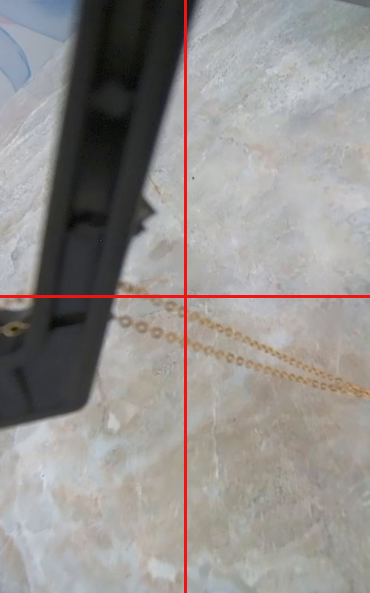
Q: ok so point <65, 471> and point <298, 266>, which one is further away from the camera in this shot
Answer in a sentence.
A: Measured from the camera, the farther of point <65, 471> and point <298, 266> is point <65, 471>.
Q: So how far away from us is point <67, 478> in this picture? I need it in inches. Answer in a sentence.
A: From the viewpoint of this photo, point <67, 478> is 5.9 in away.
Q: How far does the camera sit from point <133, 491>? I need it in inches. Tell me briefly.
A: The z-distance from the camera to point <133, 491> is 5.2 in.
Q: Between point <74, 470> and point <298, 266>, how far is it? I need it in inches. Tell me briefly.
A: The Euclidean distance from point <298, 266> to point <74, 470> measures 4.6 in.
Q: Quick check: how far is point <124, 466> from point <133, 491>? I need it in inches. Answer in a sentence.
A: The direct distance between point <124, 466> and point <133, 491> works out to 0.4 in.
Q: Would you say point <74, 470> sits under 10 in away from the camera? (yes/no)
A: Yes.
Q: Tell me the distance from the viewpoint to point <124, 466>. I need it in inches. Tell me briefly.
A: Point <124, 466> sits 5.4 in from the camera.
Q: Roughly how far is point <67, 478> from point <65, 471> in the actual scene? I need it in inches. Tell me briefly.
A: distance from point <67, 478> to point <65, 471> is roughly 0.1 in
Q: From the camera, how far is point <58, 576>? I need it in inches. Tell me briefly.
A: The photo places point <58, 576> at a depth of 5.3 in.
